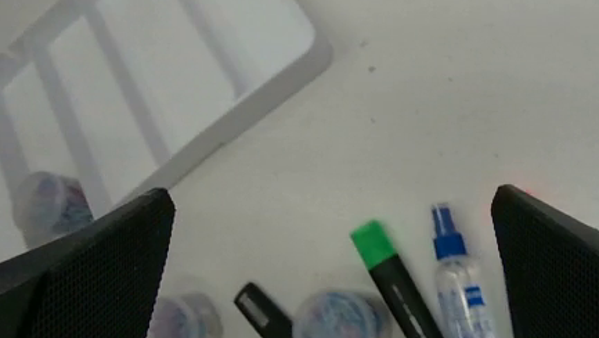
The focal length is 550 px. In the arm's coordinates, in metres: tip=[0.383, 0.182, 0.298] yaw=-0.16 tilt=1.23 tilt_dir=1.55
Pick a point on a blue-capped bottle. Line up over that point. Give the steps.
Blue-capped bottle: pixel (469, 323)
Spot straight below the gripper: (479, 261)
Offset right in the picture ~ -0.006 m
Offset up in the picture ~ -0.043 m
Picture right, in the arm's axes = (cos(yaw), sin(yaw)) = (cos(-0.16), sin(-0.16)) = (0.987, -0.159)
Picture up, in the arm's axes = (-sin(yaw), cos(yaw)) = (0.159, 0.987)
Move = offset right * picture right + offset up * picture up = -0.006 * (0.987, -0.159) + (-0.043) * (0.159, 0.987) = (-0.013, -0.041) m
New position = tip + move = (0.383, 0.182) + (-0.013, -0.041) = (0.370, 0.141) m
Length of the move = sqrt((-0.013)**2 + (-0.041)**2) = 0.043 m
Lined up to begin with (within 0.02 m)? 0.043 >= 0.02, so no
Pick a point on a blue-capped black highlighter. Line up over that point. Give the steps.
Blue-capped black highlighter: pixel (266, 316)
Spot straight below the gripper: (479, 261)
Offset right in the picture ~ -0.171 m
Offset up in the picture ~ -0.040 m
Picture right, in the arm's axes = (cos(yaw), sin(yaw)) = (cos(-0.16), sin(-0.16)) = (0.987, -0.159)
Picture up, in the arm's axes = (-sin(yaw), cos(yaw)) = (0.159, 0.987)
Move = offset right * picture right + offset up * picture up = -0.171 * (0.987, -0.159) + (-0.040) * (0.159, 0.987) = (-0.175, -0.012) m
New position = tip + move = (0.383, 0.182) + (-0.175, -0.012) = (0.208, 0.170) m
Length of the move = sqrt((-0.175)**2 + (-0.012)**2) = 0.175 m
Lined up to begin with (within 0.02 m)? 0.175 >= 0.02, so no
